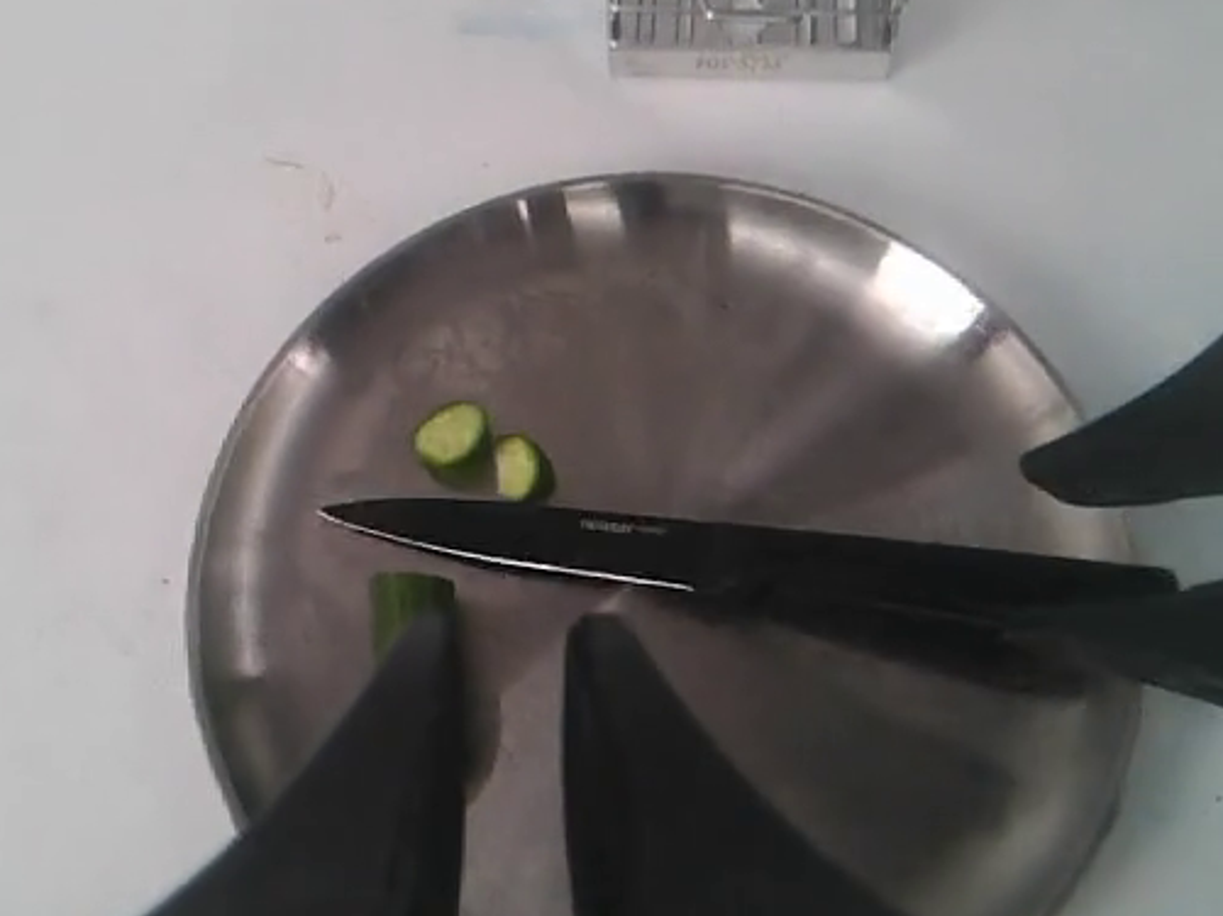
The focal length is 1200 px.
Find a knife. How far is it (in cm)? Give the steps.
Pixel: (731, 563)
Opposite edges: (339, 524), (1112, 598)
Span in pixels = √((1112 − 339)² + (598 − 524)²) = 777 px
Physical span ≈ 20.8 cm
Depth = focal length × physical span / span in pixels = 1200 × 20.8 / 777 = 32.1 cm
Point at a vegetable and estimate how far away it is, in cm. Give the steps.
Pixel: (526, 477)
Opposite edges: (523, 436), (523, 499)
Span in pixels = 499 − 436 = 63 px
Physical span ≈ 2.0 cm
Depth = focal length × physical span / span in pixels = 1200 × 2.0 / 63 = 38.1 cm
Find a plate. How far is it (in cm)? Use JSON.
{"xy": [726, 350], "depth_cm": 37.8}
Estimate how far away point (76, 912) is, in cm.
31.4
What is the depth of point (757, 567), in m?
0.323
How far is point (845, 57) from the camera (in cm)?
42.4
